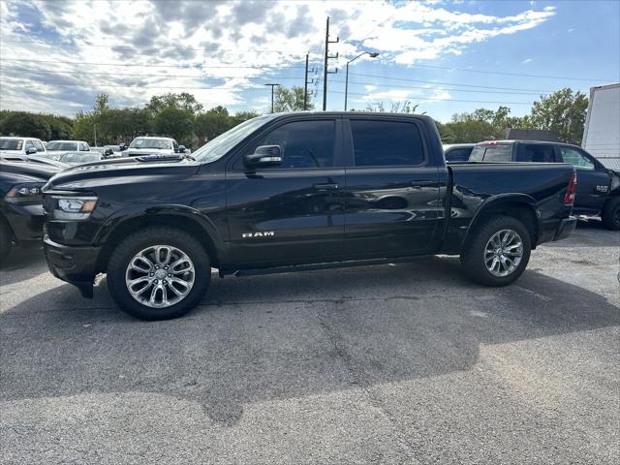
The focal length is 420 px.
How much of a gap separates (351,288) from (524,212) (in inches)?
93.4

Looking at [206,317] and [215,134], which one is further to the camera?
[215,134]

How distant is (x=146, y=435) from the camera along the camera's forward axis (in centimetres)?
236

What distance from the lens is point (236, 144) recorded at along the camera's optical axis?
4086 millimetres

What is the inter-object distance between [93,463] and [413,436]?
5.61 ft

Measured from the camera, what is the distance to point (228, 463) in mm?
2166

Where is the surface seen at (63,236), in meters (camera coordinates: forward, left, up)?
(3.68, 2.16, -0.04)

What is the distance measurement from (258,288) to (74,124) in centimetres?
8762

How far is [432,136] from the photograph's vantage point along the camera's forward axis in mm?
4770

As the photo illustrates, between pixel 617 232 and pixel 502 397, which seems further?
pixel 617 232

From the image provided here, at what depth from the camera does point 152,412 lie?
257 centimetres

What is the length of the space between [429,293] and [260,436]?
3.03m

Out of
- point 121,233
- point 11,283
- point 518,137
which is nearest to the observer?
point 121,233

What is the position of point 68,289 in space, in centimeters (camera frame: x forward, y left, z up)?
(471, 271, -63)

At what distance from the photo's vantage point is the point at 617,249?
25.4 ft

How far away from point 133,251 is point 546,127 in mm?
82436

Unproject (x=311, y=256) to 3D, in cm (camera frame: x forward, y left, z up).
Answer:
(433, -1, -24)

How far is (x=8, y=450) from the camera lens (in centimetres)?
221

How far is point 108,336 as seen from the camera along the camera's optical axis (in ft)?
11.7

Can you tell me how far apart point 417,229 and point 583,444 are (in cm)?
259

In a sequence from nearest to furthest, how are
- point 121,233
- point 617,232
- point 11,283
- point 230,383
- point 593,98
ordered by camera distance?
point 230,383
point 121,233
point 11,283
point 617,232
point 593,98

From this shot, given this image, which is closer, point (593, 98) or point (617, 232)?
point (617, 232)

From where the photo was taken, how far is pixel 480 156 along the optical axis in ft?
30.3
